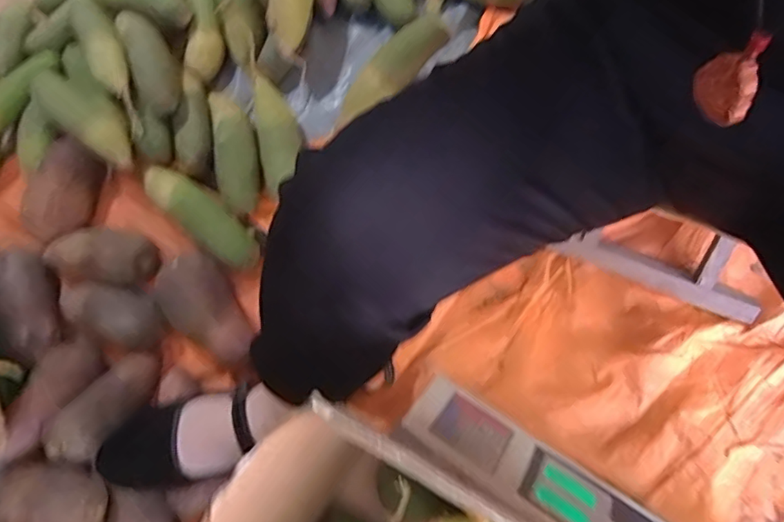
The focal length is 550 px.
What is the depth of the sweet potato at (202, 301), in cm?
66.3
